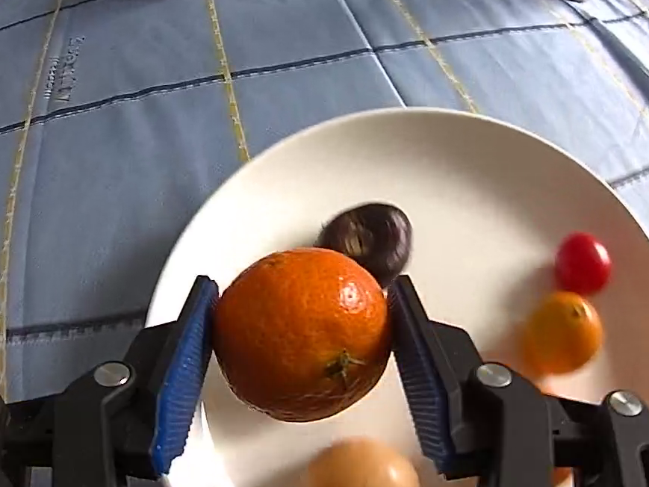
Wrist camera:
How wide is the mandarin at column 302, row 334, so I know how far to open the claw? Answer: approx. 4.2 cm
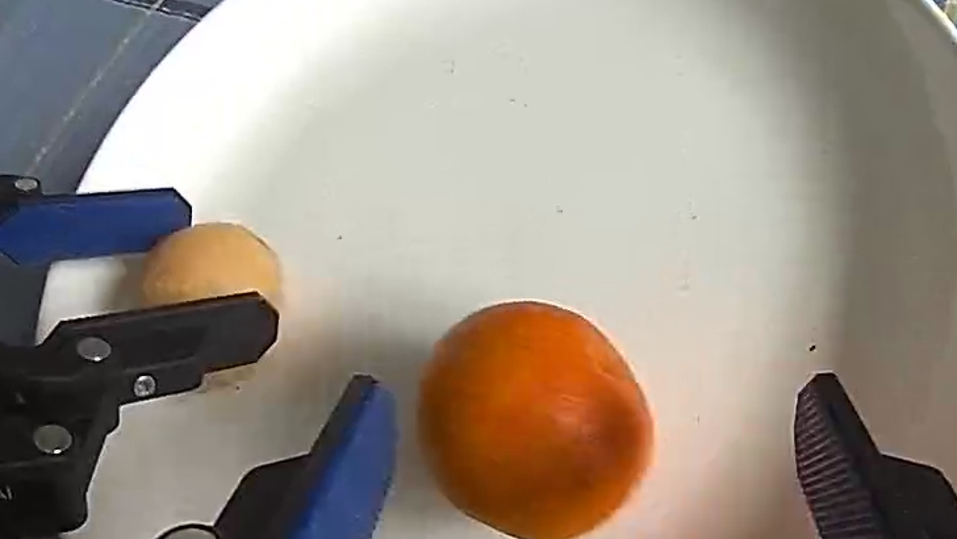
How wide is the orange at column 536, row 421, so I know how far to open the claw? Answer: approx. 4.3 cm
